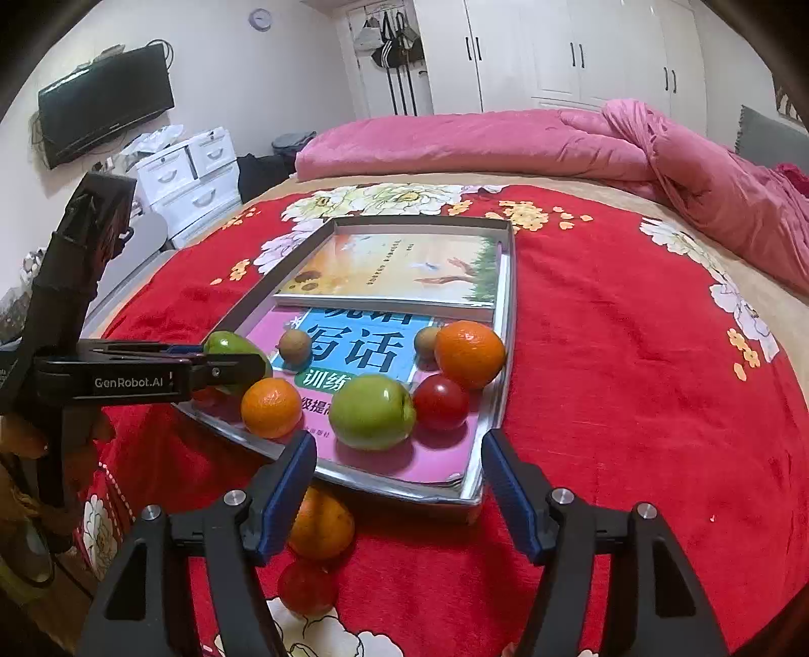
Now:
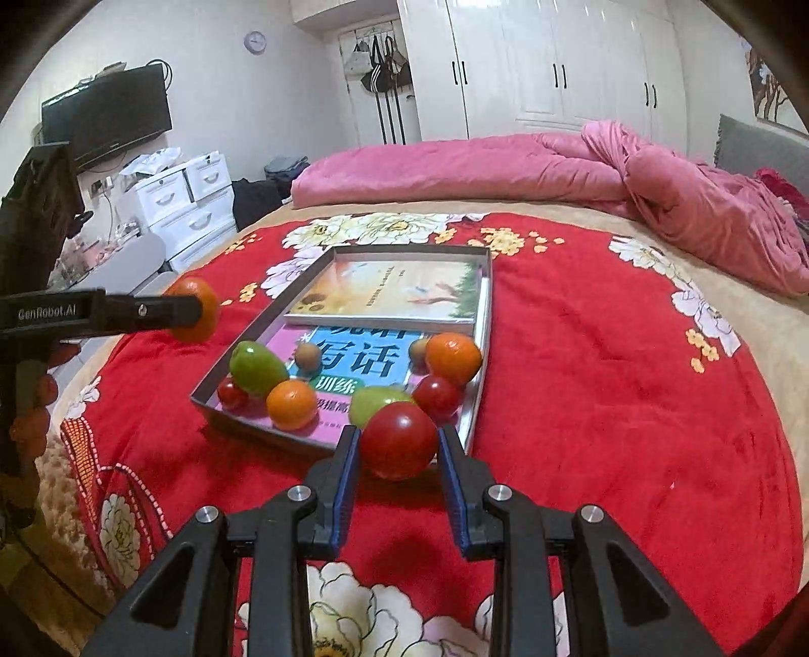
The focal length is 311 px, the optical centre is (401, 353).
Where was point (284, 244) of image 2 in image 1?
[283, 217]
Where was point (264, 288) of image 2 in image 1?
[257, 265]
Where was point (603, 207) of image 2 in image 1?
[627, 187]
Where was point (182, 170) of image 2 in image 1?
[185, 147]
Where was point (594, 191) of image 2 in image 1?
[618, 169]
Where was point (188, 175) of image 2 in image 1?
[191, 151]
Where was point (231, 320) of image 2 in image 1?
[218, 301]
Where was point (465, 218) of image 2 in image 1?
[482, 189]
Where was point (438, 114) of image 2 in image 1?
[451, 89]
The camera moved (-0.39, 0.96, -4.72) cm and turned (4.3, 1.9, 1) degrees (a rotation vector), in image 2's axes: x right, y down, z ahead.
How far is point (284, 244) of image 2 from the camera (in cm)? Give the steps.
In image 1: (283, 217)
Lens distortion: too large to triangulate
Depth: about 52.5 cm
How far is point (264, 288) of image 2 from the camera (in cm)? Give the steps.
In image 1: (257, 265)
Lens distortion: too large to triangulate
Depth: about 40.4 cm
